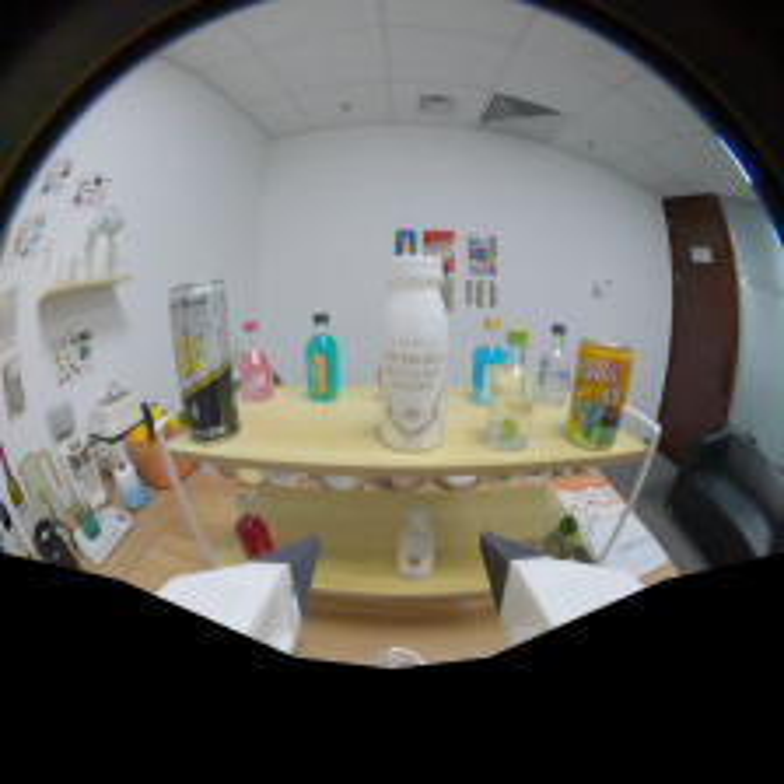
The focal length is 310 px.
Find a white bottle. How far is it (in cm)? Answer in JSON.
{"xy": [414, 344], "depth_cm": 21.4}
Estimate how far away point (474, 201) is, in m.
1.712
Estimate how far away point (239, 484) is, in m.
0.707
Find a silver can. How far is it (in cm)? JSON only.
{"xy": [197, 313], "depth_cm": 20.5}
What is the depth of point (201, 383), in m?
0.223
